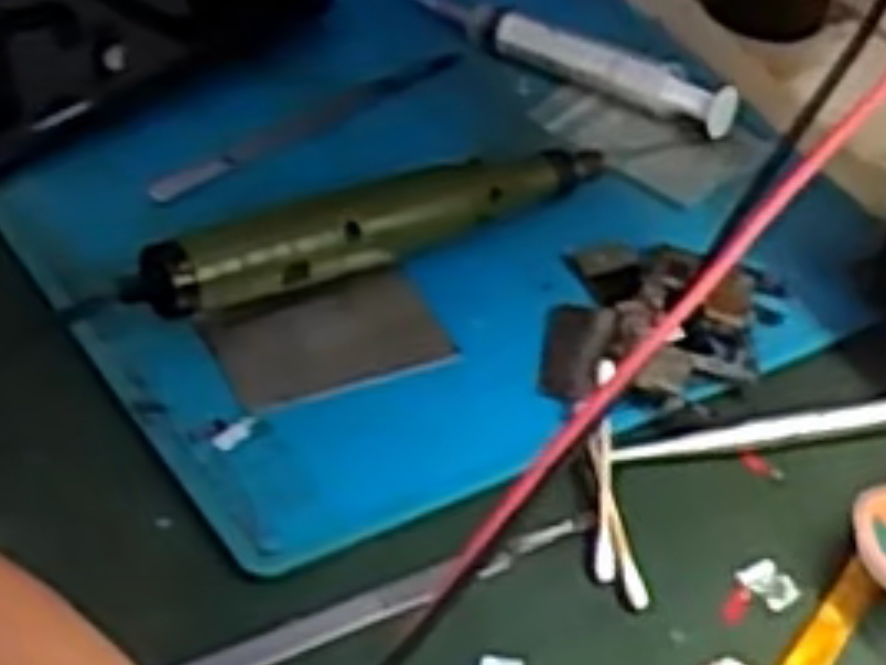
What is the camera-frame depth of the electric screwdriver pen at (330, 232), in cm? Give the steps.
Edges: (120, 296), (597, 162)
Real size across the line of sight ≈ 14.9 cm
Size in pixels = √((597 - 120)² + (296 - 162)²) = 495 px
Focal length ≈ 1840 px
Distance = focal length × real size / size in pixels = 1840 × 14.9 / 495 = 55.4 cm
